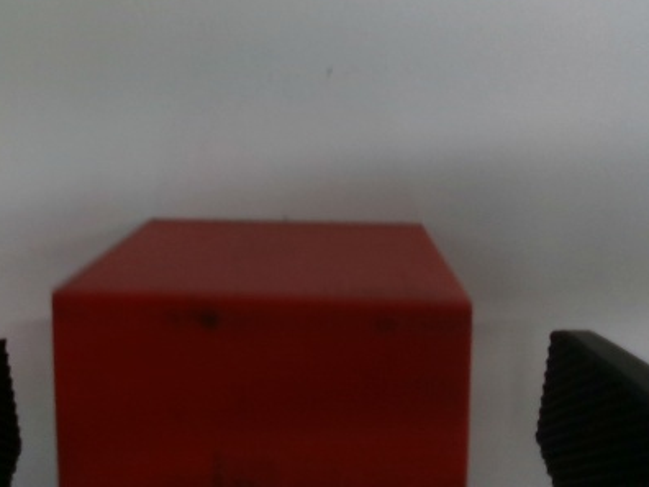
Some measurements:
The distance separating the red cube at (263,348) from the fingertips is 27 mm.
